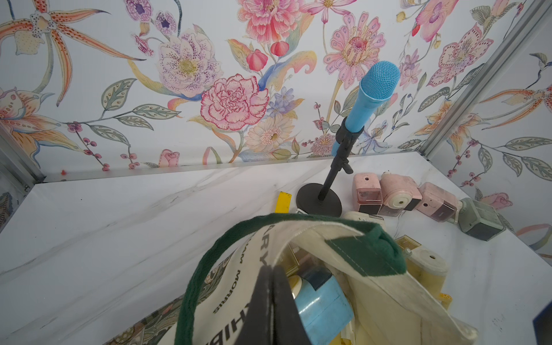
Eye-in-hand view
Should the camera pan right to bring the blue microphone seen at x=378, y=83 to the centre of the shot?
A) yes
B) no
A
To carry the blue microphone seen at x=378, y=83 over to the sage green sharpener seen at x=480, y=223, should the arm head toward the left side of the frame?
A) no
B) yes
A
In a Cartesian frame with y pointing up over the image, would subtracting the y of the sage green sharpener seen at x=480, y=223 from the y of the blue microphone seen at x=378, y=83 give a positive or negative number?
A) positive
B) negative
A
Does reaching the blue microphone seen at x=378, y=83 with the camera take a longer move than reaching the sage green sharpener seen at x=480, y=223?
A) no
B) yes
A
Turn the image upside down: which of the blue microphone seen at x=378, y=83 or the sage green sharpener seen at x=480, y=223 would now appear lower?
A) the sage green sharpener
B) the blue microphone
B
